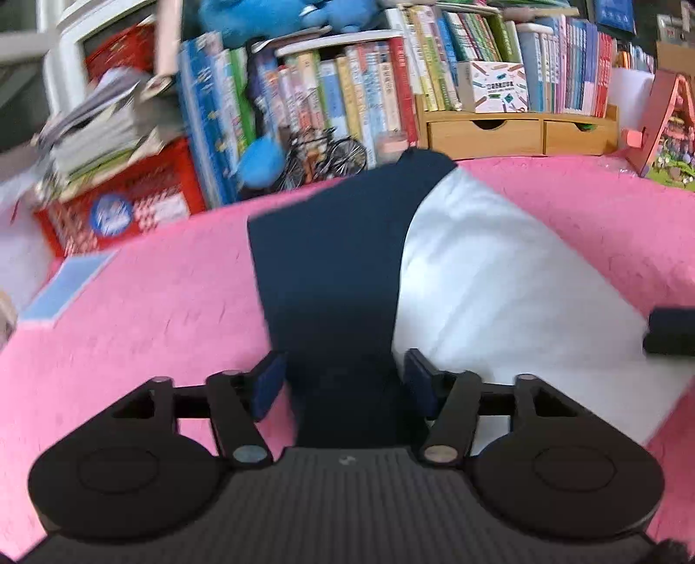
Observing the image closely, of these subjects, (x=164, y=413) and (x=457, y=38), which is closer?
(x=164, y=413)

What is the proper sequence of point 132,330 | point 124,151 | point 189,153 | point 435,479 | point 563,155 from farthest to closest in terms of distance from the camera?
point 563,155, point 189,153, point 124,151, point 132,330, point 435,479

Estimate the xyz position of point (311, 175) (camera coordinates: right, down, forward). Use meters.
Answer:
(-0.057, -0.176, 0.510)

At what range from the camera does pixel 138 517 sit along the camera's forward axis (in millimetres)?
36

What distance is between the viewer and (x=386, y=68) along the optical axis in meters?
0.441

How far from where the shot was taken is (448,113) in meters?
0.490

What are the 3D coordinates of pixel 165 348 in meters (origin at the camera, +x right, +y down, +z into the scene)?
(-0.152, 0.055, 0.239)

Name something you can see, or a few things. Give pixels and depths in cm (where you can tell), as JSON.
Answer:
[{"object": "pink embossed bedspread", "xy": [130, 326], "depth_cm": 27.3}, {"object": "navy-blue folded panel", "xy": [329, 260]}, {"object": "crowded bookshelf", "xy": [347, 87], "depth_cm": 46.3}]

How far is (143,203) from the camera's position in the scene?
446 mm

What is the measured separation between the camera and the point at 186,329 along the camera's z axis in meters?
0.255

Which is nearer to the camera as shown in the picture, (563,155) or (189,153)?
(189,153)

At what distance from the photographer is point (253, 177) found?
1.450ft

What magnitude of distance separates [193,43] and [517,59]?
56.8 cm

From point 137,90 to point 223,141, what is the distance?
0.555 ft

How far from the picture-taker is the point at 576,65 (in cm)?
43.0

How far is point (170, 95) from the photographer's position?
1.334ft

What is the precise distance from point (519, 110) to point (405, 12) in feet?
0.871

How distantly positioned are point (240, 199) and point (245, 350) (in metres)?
0.335
